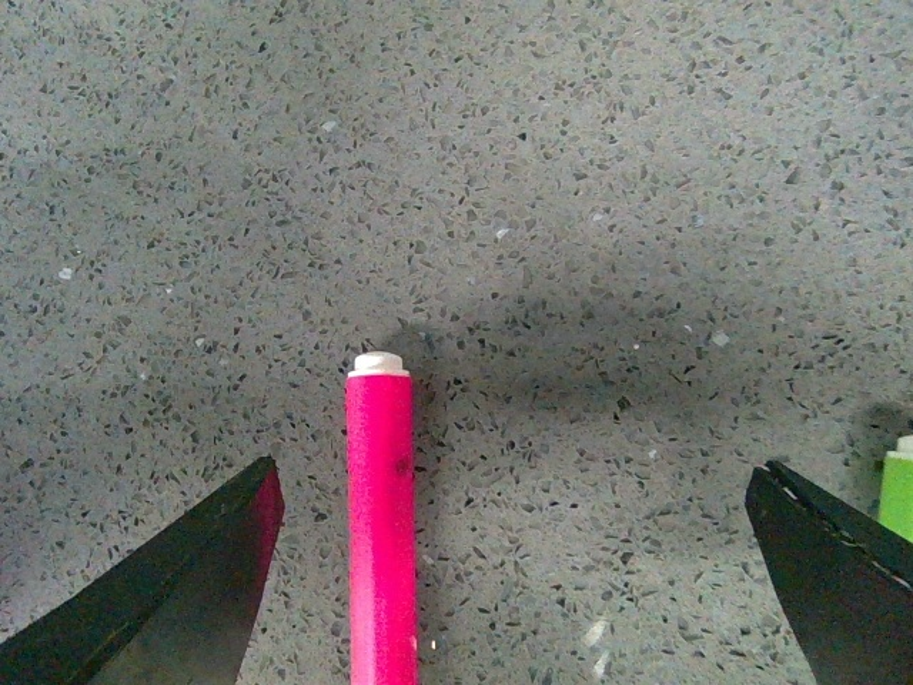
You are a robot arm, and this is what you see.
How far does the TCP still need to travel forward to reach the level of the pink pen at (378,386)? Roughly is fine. About 3 cm.
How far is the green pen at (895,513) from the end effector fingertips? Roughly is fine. About 8 cm.
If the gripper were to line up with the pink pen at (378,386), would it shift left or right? Left.
